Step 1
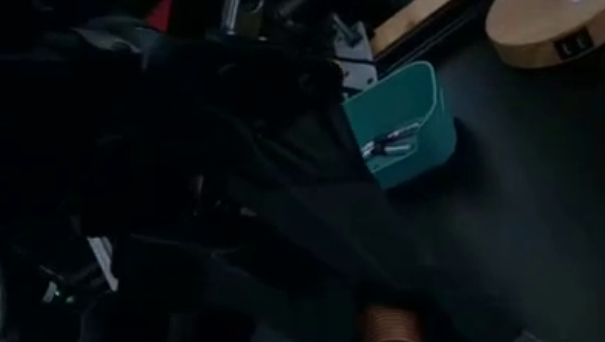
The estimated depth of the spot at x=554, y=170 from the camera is 14.7 inches.
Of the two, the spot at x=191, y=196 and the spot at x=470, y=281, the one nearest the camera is the spot at x=191, y=196.
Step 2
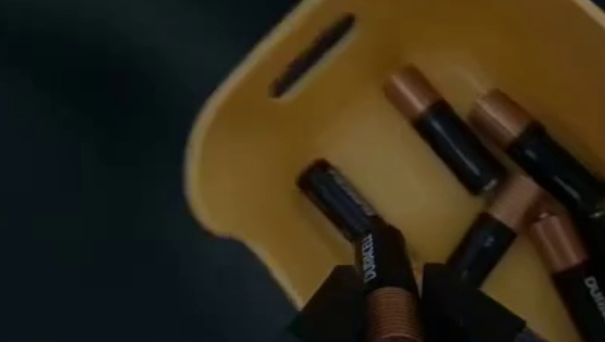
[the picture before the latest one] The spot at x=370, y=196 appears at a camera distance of 4.6 inches.
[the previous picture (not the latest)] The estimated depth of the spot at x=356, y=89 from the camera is 24.1 inches.
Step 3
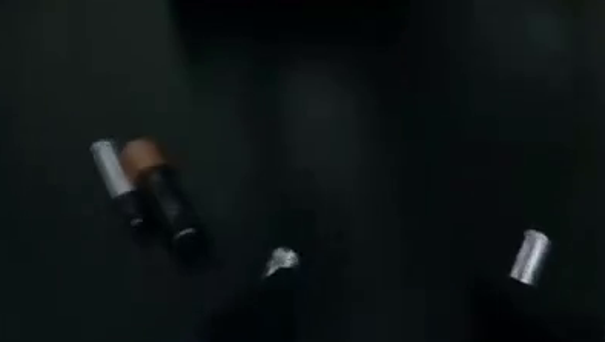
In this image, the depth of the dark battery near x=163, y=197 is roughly 7.1 inches.
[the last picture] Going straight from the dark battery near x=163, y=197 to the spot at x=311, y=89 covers 3.2 inches.
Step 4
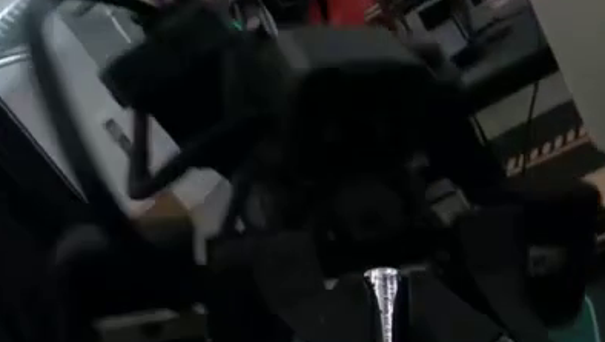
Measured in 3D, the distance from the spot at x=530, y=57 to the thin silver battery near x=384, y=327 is 29.9 inches.
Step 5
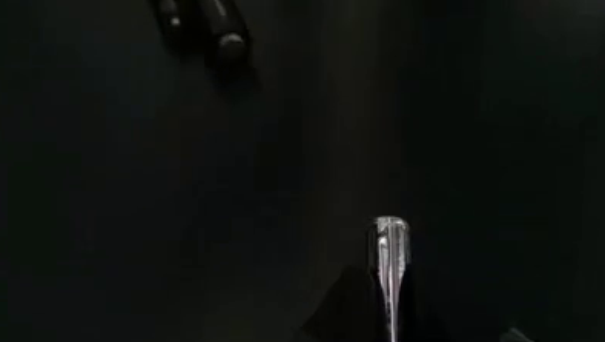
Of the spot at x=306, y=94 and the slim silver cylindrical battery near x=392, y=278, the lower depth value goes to the slim silver cylindrical battery near x=392, y=278.
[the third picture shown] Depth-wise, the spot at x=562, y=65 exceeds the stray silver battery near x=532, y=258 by 2.1 inches.
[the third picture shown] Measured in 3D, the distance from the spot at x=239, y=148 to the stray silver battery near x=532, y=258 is 4.6 inches.
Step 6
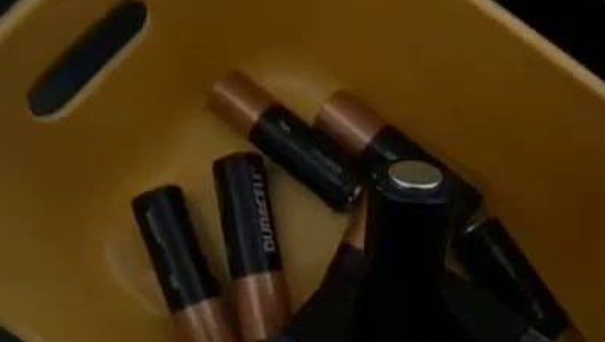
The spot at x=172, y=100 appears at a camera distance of 5.4 inches.
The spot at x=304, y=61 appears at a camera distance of 5.7 inches.
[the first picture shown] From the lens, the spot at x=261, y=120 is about 5.2 inches away.
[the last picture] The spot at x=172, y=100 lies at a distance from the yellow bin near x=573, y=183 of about 4.0 inches.
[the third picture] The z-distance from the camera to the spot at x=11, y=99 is 9.5 inches.
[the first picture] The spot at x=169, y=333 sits 6.4 inches from the camera.
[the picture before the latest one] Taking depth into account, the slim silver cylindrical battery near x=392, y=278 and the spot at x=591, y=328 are 2.2 inches apart.
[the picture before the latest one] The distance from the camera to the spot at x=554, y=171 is 5.3 inches.
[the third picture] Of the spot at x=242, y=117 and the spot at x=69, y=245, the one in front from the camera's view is the spot at x=69, y=245.
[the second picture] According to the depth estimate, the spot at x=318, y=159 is 7.0 inches from the camera.
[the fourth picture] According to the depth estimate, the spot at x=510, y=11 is 36.9 inches from the camera.
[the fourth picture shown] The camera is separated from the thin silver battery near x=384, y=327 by 3.3 inches.
